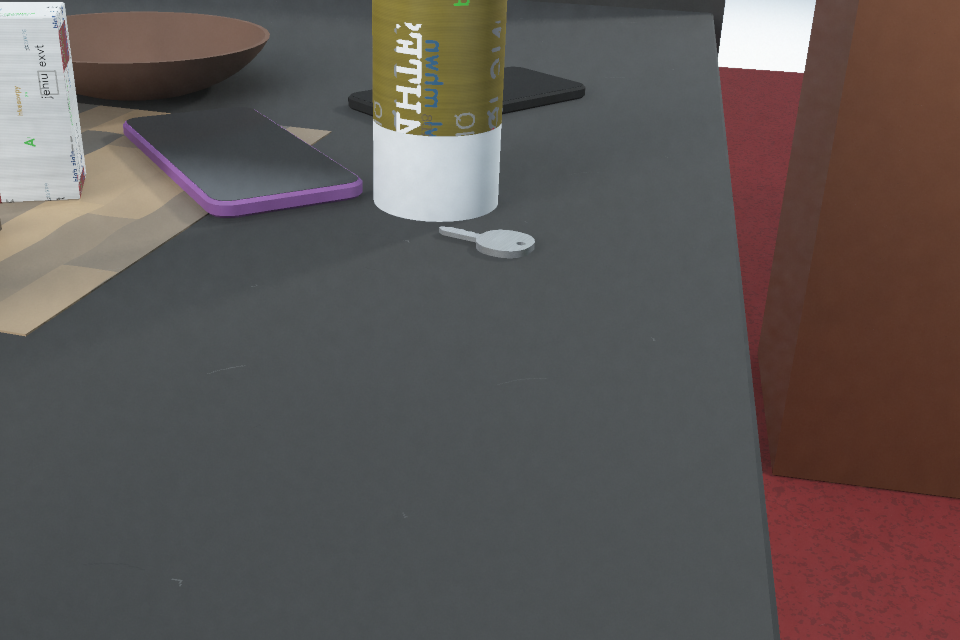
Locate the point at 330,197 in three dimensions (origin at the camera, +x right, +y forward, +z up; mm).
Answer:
(-70, 503, 58)

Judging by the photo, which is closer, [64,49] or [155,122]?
[64,49]

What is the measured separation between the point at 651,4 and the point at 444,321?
748mm

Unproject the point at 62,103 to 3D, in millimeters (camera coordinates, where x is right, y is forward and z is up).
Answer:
(-186, 476, 96)

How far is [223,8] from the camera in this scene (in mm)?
970

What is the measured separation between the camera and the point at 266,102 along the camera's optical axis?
2.208 ft

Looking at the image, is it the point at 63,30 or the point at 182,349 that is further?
the point at 63,30

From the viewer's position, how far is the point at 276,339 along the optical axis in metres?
0.38

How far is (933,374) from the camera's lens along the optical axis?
1.69 m

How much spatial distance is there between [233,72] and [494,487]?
451 mm

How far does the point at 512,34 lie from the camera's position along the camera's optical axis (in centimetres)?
90.7

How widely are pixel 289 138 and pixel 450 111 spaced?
136 millimetres

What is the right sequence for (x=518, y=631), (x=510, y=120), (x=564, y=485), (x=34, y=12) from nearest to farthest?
1. (x=518, y=631)
2. (x=564, y=485)
3. (x=34, y=12)
4. (x=510, y=120)

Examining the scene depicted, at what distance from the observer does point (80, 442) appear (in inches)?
12.31

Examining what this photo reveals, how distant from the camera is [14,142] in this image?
18.83 inches

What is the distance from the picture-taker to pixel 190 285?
416 millimetres

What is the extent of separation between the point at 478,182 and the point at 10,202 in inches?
8.44
